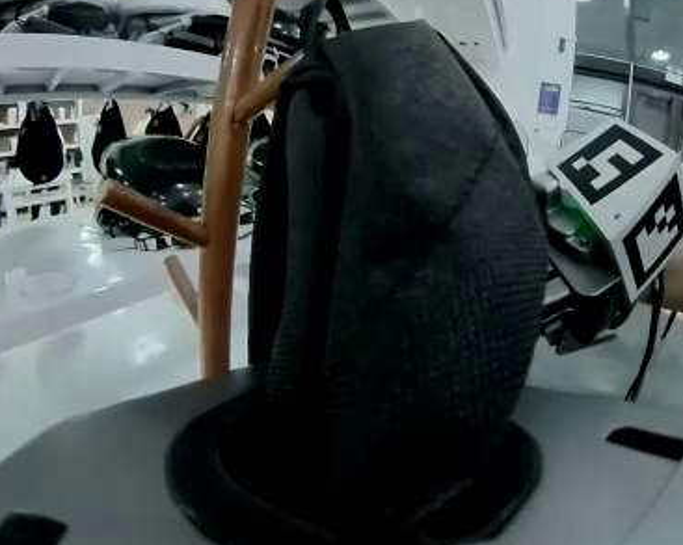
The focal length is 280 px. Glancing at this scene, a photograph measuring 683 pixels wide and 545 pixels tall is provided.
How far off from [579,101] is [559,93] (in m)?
0.78

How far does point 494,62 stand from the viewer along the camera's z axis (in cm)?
304.5

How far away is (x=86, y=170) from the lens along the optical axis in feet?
10.29

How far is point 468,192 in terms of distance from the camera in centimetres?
7.9

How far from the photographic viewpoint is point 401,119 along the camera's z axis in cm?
8.2

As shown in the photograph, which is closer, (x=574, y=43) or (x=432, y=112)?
(x=432, y=112)

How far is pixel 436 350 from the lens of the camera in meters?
0.08

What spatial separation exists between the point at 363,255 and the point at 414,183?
0.087 feet

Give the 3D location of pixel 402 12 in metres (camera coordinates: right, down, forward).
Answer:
(0.268, -1.088, 0.852)

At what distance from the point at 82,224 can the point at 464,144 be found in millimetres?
921

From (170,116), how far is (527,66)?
4523mm

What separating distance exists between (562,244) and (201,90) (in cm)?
117.5

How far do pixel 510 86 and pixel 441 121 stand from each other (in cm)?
469.0

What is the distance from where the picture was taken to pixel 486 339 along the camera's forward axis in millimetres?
75

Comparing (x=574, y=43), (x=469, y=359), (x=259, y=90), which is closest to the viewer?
(x=469, y=359)

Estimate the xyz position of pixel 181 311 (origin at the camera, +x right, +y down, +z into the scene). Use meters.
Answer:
(-0.314, 0.087, 0.522)

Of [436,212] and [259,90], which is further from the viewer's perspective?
[259,90]

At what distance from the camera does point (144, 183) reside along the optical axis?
1.869ft

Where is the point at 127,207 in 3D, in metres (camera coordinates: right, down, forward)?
(-0.140, -0.037, 0.154)

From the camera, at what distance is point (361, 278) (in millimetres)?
84

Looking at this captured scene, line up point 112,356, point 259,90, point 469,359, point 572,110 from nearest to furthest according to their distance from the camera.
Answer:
1. point 469,359
2. point 259,90
3. point 112,356
4. point 572,110

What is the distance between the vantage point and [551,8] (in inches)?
87.45

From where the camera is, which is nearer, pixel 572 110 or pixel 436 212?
pixel 436 212
